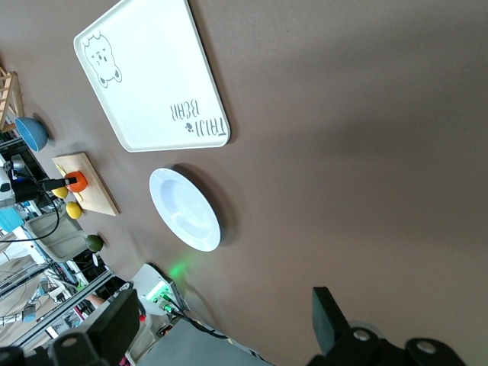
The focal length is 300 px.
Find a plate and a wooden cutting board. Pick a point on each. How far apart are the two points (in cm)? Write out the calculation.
Plate: pixel (185, 210), depth ≈ 70.8 cm
Wooden cutting board: pixel (97, 200), depth ≈ 106.6 cm
Gap in the image plane ≈ 39.5 cm
Depth gap = 106.6 - 70.8 = 35.8 cm
Total distance = sqrt(gap in the image plane^2 + depth gap^2) = sqrt(39.5^2 + 35.8^2) = 53.3 cm
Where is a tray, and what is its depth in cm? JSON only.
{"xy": [141, 55], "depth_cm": 53.0}
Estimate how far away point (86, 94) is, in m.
0.744
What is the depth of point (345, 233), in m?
0.452
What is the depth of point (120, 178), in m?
0.873
